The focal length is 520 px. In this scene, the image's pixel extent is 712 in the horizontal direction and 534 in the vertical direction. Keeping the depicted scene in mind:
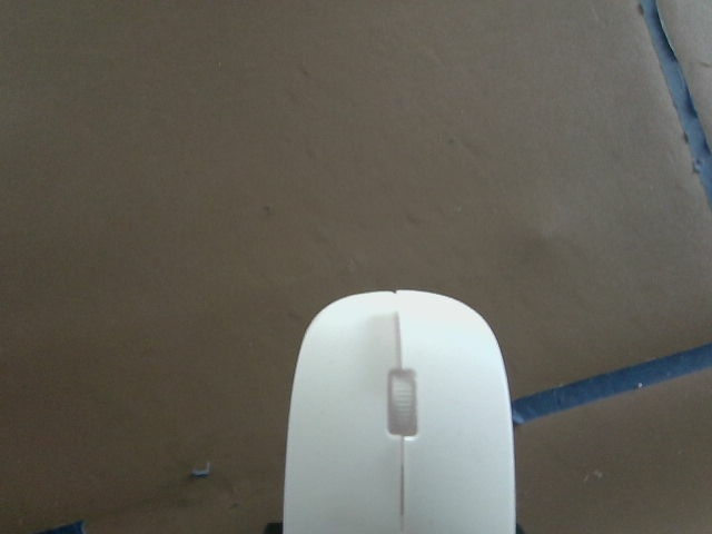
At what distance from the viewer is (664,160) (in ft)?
0.820

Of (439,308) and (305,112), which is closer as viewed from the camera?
(439,308)

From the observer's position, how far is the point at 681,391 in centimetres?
23.3

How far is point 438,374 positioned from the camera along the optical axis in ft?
0.359

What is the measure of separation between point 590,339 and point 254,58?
0.206m

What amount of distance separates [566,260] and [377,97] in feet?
0.387

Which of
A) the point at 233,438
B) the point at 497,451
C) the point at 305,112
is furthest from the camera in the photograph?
the point at 305,112

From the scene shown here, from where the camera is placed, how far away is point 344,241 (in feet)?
0.781

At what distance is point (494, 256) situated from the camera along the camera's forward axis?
239 millimetres

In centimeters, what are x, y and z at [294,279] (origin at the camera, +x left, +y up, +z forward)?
(2.8, -0.4, 23.5)

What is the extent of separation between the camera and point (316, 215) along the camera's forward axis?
0.786ft

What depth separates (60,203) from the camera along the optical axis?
0.777ft

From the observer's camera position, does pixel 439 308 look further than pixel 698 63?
No

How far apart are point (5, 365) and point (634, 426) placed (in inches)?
10.99

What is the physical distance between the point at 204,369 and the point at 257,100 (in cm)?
12.8

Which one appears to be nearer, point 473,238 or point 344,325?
point 344,325

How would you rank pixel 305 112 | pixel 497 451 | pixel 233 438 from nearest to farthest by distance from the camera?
1. pixel 497 451
2. pixel 233 438
3. pixel 305 112

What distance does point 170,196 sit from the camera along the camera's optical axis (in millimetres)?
239

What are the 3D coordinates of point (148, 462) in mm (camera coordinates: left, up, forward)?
(89, -82, 221)

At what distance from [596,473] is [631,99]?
0.582ft

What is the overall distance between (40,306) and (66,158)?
69mm

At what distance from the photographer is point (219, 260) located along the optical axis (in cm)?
23.5

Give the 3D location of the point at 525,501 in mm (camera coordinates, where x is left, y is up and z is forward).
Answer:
(-73, -100, 224)
